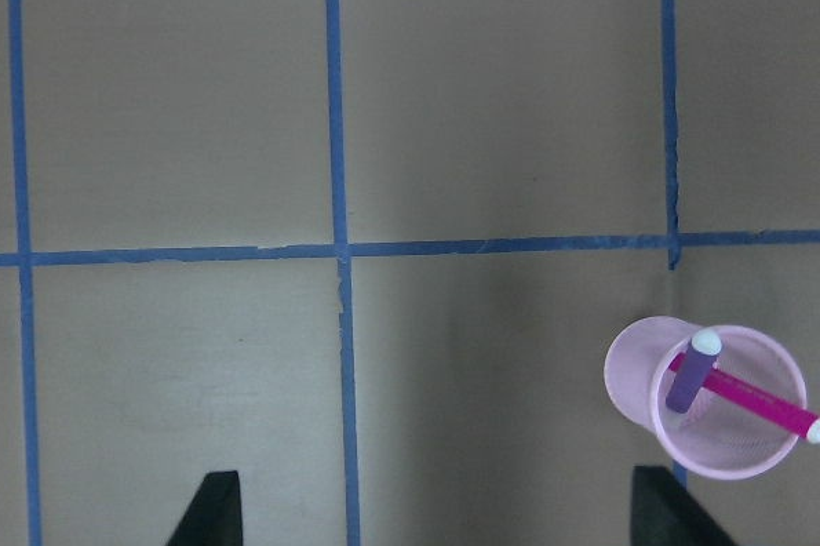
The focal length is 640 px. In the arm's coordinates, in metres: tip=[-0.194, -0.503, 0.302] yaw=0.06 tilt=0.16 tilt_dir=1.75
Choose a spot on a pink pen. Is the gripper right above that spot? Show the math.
Pink pen: at (790, 415)
Where the gripper would land: (412, 349)
Error right in the image ≈ 0.210 m
Error up in the image ≈ -0.029 m
Image right, in the arm's axes = (cos(yaw), sin(yaw)) = (cos(0.06), sin(0.06)) = (0.998, 0.060)
Image up, in the arm's axes = (-sin(yaw), cos(yaw)) = (-0.060, 0.998)
Move = error right × image right + error up × image up = 0.210 × (0.998, 0.060) + (-0.029) × (-0.060, 0.998) = (0.211, -0.016) m
Target = tip + move = (-0.194, -0.503) + (0.211, -0.016) = (0.017, -0.519) m
Distance to move = √(0.211² + (-0.016)²) = 0.212 m
Lined up (within 0.02 m)? 0.212 ≥ 0.02, so no
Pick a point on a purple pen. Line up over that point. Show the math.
Purple pen: at (704, 346)
Where the gripper would land: (412, 349)
Error right in the image ≈ 0.159 m
Error up in the image ≈ 0.011 m
Image right, in the arm's axes = (cos(yaw), sin(yaw)) = (cos(0.06), sin(0.06)) = (0.998, 0.060)
Image up, in the arm's axes = (-sin(yaw), cos(yaw)) = (-0.060, 0.998)
Move = error right × image right + error up × image up = 0.159 × (0.998, 0.060) + 0.011 × (-0.060, 0.998) = (0.158, 0.021) m
Target = tip + move = (-0.194, -0.503) + (0.158, 0.021) = (-0.036, -0.482) m
Distance to move = √(0.158² + 0.021²) = 0.159 m
Lined up before moving (within 0.02 m)? 0.159 ≥ 0.02, so no
